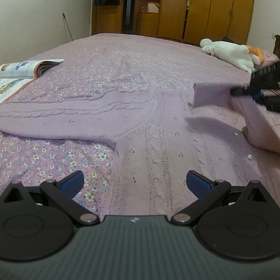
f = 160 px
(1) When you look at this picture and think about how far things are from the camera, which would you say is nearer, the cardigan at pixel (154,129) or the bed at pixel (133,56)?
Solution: The cardigan is in front.
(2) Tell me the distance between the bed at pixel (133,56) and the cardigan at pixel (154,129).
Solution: It's about 0.492 m.
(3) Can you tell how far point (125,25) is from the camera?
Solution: It's about 2.513 m away.
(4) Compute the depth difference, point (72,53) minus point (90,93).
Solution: It's 0.282 m deeper.
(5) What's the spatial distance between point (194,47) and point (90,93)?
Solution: Just about 1.268 m.
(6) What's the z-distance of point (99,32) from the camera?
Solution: Somewhere near 2.731 m.
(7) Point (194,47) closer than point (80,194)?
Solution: Nope
